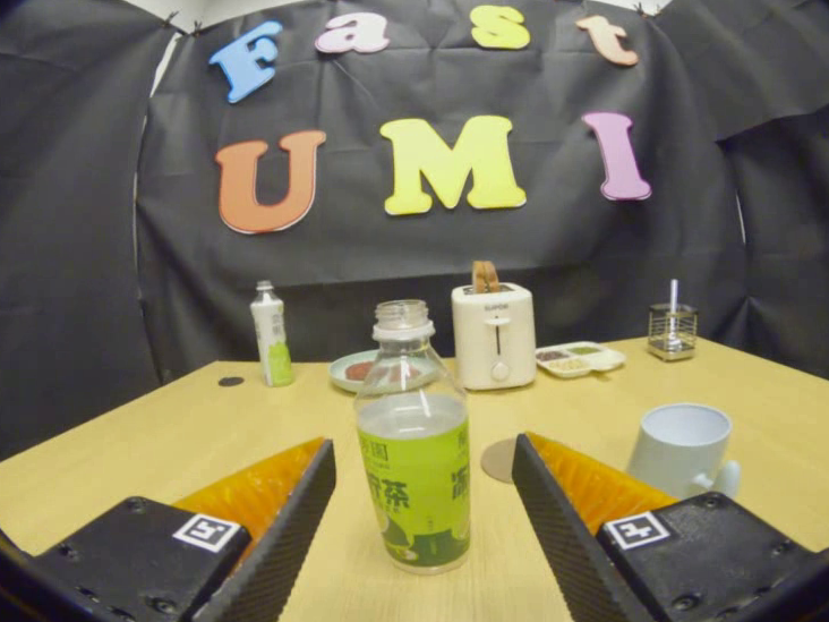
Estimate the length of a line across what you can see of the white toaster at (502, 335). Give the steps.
Physical span ≈ 11.4 cm
Edge pixels: (456, 338), (534, 333)
Apparent span = √((534 − 456)² + (338 − 333)²) = 78 px
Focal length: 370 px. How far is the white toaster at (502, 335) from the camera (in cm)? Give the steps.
Distance from the camera = focal length × physical span ÷ apparent span = 370 × 11.4 ÷ 78 = 54.1 cm
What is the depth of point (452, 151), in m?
0.845
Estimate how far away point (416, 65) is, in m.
0.844
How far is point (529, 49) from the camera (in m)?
0.848
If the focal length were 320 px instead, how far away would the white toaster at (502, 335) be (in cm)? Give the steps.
Distance from the camera = focal length × physical span ÷ apparent span = 320 × 11.4 ÷ 78 = 46.8 cm
